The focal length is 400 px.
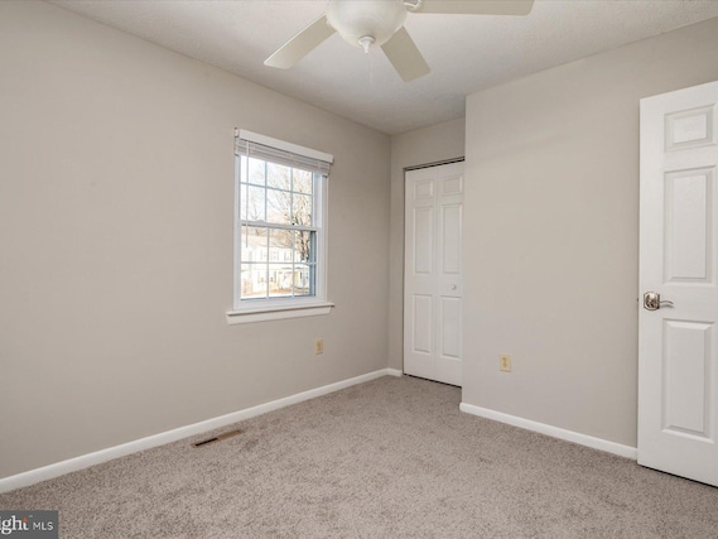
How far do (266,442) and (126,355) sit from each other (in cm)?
98

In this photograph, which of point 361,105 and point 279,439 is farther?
point 361,105

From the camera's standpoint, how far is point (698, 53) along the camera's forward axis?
2.14 meters

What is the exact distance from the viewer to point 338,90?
10.2 feet

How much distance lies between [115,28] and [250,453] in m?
2.57

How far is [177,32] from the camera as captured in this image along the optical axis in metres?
2.37

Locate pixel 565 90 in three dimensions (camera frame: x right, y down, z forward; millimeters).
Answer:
(1367, -1181, 2605)

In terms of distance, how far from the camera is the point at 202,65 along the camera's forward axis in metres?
2.73

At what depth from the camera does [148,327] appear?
2.50 m

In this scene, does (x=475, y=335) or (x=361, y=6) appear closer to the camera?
(x=361, y=6)

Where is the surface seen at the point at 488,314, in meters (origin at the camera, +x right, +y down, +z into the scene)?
(0.98, 0.34, 2.98)

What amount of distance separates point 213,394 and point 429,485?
1575 millimetres

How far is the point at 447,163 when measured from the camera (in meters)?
3.80

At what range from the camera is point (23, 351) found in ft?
6.83

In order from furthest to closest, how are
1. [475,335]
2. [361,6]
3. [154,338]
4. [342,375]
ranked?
1. [342,375]
2. [475,335]
3. [154,338]
4. [361,6]

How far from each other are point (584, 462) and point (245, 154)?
294 centimetres

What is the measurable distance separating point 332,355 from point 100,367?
70.4 inches

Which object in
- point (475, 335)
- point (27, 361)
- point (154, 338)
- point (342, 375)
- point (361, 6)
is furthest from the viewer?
point (342, 375)

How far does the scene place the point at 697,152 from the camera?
2.04 metres

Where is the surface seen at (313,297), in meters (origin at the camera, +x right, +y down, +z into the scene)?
(-0.39, 0.24, 3.54)

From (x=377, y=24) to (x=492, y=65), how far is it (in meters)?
1.73

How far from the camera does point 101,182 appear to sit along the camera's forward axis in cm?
232
